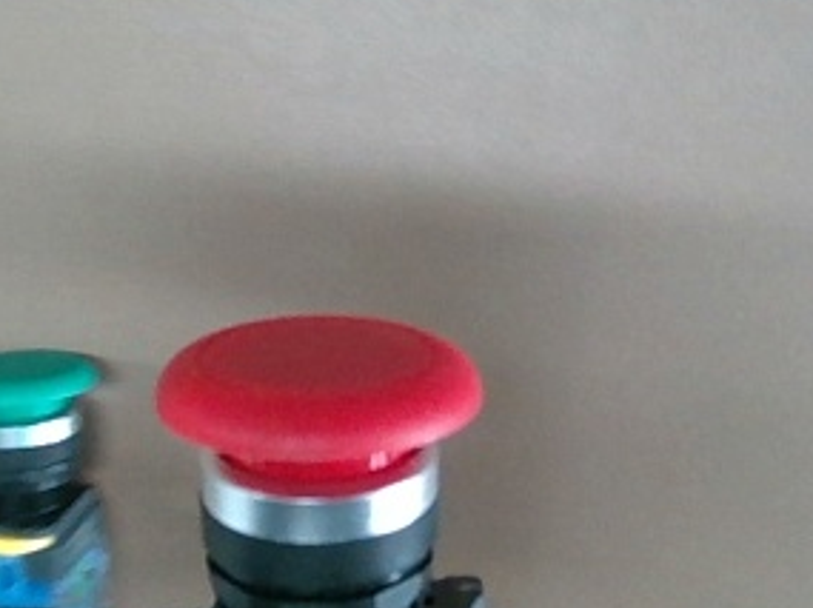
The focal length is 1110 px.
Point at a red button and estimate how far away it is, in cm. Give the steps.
Pixel: (309, 403)
Endpoints: (158, 403), (480, 403)
Apparent span = 480 - 158 = 322 px
True span ≈ 3.9 cm
Distance = focal length × true span / apparent span = 1110 × 3.9 / 322 = 13.4 cm
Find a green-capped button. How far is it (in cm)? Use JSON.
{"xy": [24, 383], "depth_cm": 27.6}
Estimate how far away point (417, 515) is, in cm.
13.1
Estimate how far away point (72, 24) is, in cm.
28.9
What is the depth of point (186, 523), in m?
0.31
